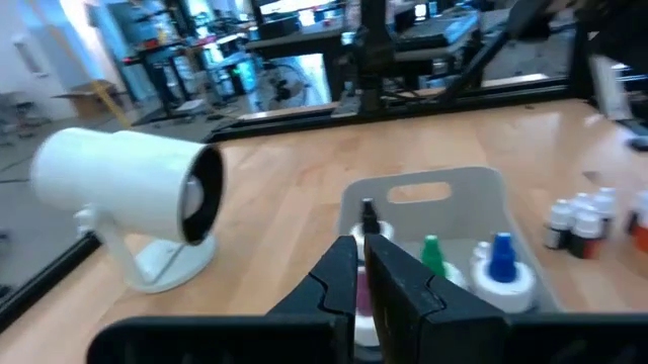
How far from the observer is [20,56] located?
4264 millimetres

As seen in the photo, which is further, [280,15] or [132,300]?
[280,15]

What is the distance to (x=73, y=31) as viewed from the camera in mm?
4218

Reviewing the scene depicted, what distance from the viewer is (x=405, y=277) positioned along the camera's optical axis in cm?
7.4

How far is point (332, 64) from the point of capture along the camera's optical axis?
42.59 inches

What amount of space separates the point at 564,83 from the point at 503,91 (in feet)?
0.321

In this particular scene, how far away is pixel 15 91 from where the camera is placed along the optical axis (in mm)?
4323

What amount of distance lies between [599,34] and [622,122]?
36.5cm

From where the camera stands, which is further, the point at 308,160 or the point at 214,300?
the point at 308,160

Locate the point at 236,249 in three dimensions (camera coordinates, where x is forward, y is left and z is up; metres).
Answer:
(0.396, 0.109, -0.077)

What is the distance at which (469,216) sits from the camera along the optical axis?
12.58 inches

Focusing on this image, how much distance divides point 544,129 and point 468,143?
0.377ft

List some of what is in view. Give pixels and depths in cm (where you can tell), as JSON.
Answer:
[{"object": "white lamp", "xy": [120, 197], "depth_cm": 29.4}, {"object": "grey tray", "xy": [435, 192]}]

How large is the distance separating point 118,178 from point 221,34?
15.611ft

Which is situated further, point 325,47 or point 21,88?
point 21,88

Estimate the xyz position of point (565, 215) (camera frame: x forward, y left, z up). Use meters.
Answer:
(0.278, -0.205, -0.026)

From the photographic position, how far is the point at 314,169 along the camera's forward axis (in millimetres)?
541

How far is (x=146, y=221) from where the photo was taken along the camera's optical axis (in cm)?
30.1
